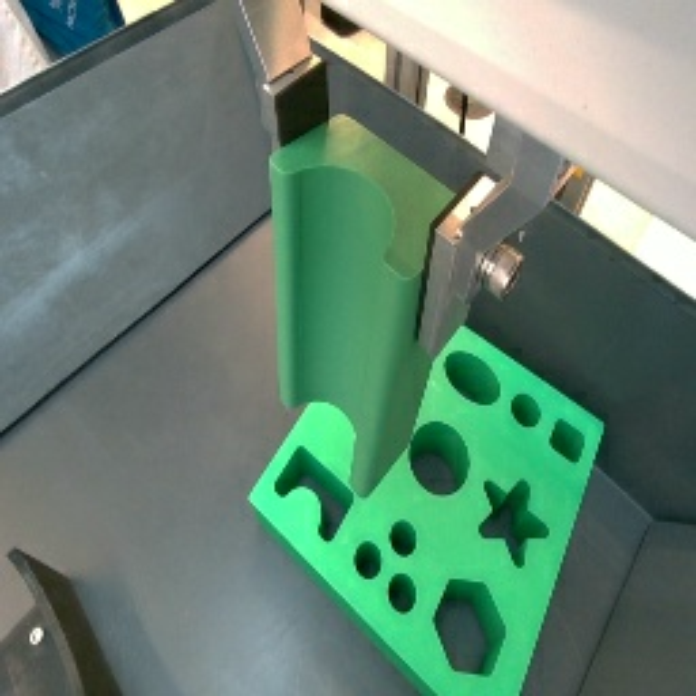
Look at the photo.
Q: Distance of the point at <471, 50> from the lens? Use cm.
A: 7.4
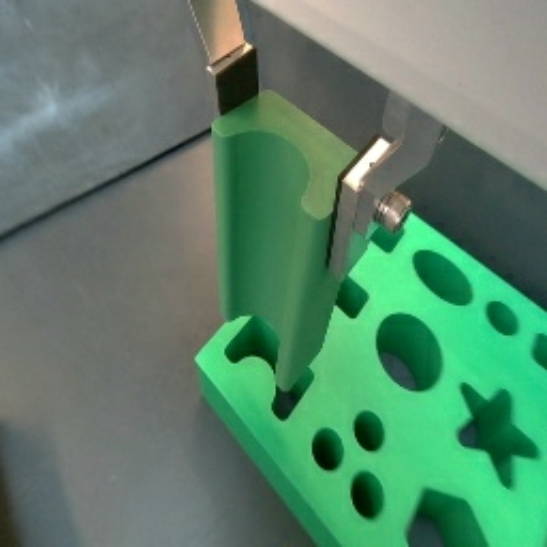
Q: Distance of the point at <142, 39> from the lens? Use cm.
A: 42.2
